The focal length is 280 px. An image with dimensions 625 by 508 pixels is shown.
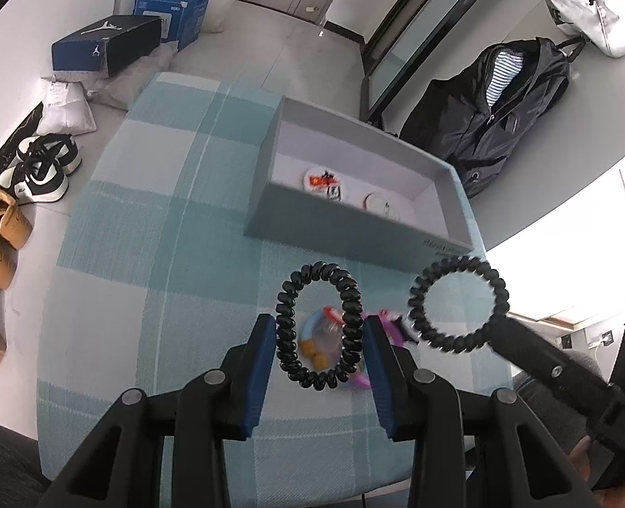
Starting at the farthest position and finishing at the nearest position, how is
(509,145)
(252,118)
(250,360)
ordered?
(509,145) > (252,118) > (250,360)

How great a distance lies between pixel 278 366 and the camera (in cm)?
17.3

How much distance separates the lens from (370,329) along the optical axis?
0.107 meters

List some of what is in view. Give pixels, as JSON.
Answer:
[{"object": "blue carton", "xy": [171, 4]}, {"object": "white bag", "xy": [588, 1]}, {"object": "leaning mirror", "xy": [414, 34]}]

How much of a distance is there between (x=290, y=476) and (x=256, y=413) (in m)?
0.115

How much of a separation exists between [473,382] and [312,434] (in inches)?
7.06

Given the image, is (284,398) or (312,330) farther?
(312,330)

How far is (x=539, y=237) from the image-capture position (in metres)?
0.436

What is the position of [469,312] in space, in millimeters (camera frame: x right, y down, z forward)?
(171, 64, 271)

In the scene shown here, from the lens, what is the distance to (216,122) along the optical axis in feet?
0.782

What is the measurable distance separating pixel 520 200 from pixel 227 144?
521 mm

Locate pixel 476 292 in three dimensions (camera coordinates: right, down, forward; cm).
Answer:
(19.2, 4.6, 28.9)

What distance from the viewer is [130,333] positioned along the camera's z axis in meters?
0.141

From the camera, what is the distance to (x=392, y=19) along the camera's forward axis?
4.615 feet

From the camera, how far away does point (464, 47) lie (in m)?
0.618

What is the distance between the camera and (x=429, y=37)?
69.5 cm

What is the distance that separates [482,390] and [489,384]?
0.054 ft

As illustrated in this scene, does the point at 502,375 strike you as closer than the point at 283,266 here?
No
